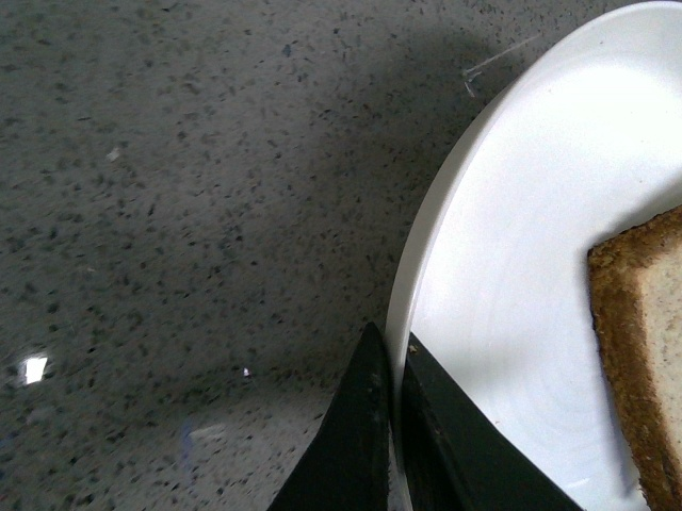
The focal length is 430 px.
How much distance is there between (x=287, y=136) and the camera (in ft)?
0.44

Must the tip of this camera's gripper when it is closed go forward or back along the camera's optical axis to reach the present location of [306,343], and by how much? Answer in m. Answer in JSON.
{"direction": "forward", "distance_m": 0.037}

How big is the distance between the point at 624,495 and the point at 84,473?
0.569ft

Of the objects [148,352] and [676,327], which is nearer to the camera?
[148,352]

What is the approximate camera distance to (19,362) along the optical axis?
0.10 meters

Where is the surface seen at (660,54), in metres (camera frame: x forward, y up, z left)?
(0.131, 0.064, -0.099)

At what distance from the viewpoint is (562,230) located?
5.19 inches

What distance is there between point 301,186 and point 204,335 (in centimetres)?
5.5

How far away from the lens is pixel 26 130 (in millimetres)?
101

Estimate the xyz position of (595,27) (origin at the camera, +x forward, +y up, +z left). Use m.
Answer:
(0.099, 0.055, -0.060)

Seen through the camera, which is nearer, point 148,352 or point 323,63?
point 148,352

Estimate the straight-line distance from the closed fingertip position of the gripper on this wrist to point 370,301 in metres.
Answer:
0.05

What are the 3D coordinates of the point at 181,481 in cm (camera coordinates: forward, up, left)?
(12.1, -6.3, 4.5)

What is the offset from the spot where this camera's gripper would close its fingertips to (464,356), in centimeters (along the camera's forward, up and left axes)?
(1.3, -0.7, -2.3)

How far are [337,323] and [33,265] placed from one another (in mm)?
87

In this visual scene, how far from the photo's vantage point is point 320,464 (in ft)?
0.20

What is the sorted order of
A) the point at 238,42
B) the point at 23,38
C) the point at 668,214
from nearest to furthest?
1. the point at 23,38
2. the point at 238,42
3. the point at 668,214

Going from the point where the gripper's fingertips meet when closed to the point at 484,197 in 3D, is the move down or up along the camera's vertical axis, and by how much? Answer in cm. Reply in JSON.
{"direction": "up", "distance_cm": 3.5}

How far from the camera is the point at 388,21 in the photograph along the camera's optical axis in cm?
15.3

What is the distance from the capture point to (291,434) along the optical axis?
138 millimetres

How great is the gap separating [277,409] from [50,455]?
6.0cm

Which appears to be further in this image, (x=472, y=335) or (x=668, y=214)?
(x=668, y=214)

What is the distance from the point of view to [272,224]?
133 millimetres

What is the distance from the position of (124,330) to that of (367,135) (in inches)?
3.88

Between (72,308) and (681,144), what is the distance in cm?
20.4

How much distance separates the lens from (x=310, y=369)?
0.14 metres

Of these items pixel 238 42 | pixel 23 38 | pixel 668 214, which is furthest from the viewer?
pixel 668 214
